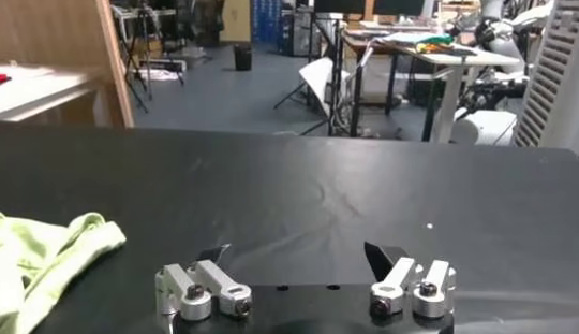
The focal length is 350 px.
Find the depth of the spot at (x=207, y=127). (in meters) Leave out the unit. 2.97
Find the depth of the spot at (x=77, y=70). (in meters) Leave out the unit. 1.15
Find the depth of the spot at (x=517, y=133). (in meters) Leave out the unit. 1.30
